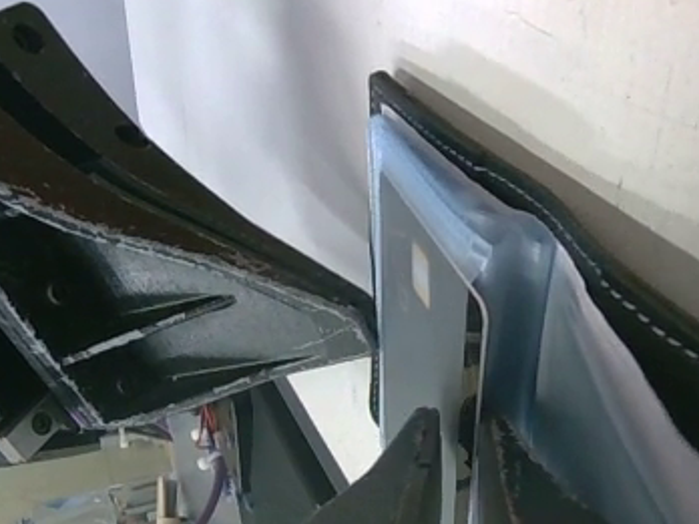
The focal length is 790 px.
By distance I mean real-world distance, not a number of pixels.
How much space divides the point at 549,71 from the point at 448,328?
0.051m

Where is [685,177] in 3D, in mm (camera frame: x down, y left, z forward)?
(-12, -48, 107)

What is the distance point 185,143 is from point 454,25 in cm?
34.3

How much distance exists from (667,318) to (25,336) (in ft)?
0.519

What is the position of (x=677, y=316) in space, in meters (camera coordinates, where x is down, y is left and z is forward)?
(0.008, -0.048, 0.109)

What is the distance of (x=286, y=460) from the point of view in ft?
1.164

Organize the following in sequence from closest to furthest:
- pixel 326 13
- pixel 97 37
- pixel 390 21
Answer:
pixel 390 21, pixel 326 13, pixel 97 37

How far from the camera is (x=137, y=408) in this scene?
0.216 metres

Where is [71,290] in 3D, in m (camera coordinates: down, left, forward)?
(0.008, 0.069, 0.208)

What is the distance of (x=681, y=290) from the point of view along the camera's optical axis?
0.362 feet

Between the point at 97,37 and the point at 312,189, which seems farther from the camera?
the point at 97,37

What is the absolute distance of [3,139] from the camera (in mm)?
191

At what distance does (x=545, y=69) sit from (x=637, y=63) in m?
0.024

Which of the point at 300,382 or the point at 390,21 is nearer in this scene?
the point at 390,21

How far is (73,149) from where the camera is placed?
20.3 centimetres

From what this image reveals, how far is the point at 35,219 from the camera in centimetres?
20.4

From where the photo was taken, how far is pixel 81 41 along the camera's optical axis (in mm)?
716

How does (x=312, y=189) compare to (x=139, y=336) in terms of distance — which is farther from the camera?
(x=312, y=189)

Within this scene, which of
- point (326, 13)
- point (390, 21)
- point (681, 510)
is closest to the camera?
point (681, 510)

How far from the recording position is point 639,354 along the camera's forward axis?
0.371 ft

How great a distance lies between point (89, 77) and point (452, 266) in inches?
4.71

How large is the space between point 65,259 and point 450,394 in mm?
108

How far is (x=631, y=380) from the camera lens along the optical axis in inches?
4.47
